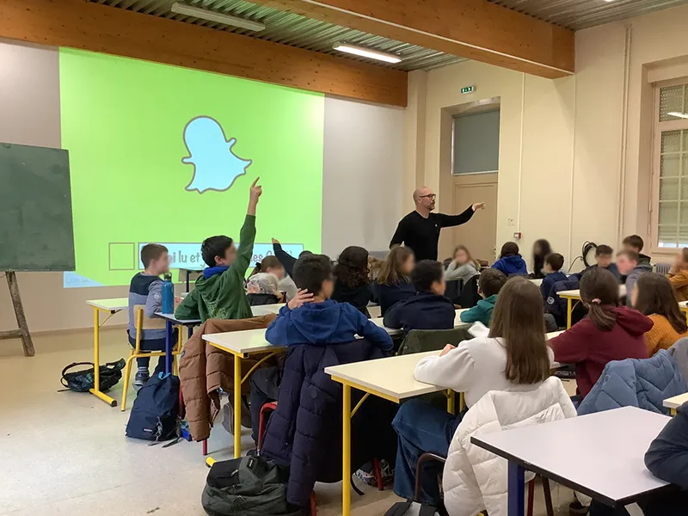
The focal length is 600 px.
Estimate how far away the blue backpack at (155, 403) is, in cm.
331.2
